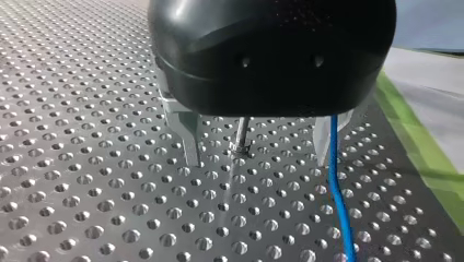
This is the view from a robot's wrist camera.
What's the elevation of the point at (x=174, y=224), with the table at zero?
0 mm
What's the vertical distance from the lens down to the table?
151 mm
